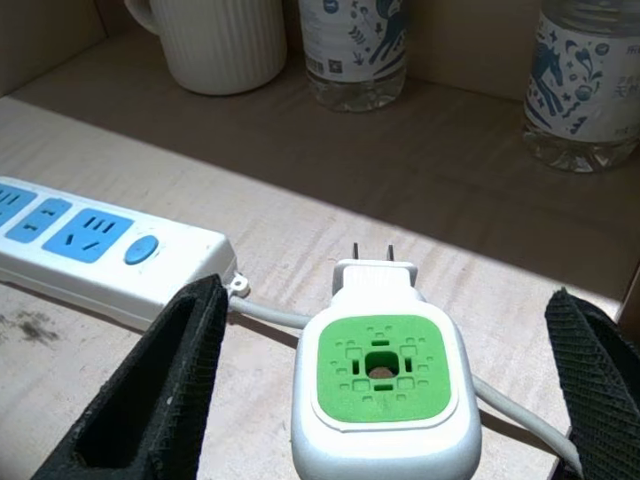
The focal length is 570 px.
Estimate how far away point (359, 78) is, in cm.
37.2
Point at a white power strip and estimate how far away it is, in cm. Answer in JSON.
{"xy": [103, 255], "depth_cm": 28.3}
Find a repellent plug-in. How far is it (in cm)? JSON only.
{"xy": [386, 413], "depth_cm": 15.1}
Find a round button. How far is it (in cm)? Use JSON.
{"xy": [143, 249], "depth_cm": 28.1}
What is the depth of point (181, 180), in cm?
37.2
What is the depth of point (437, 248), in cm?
30.6
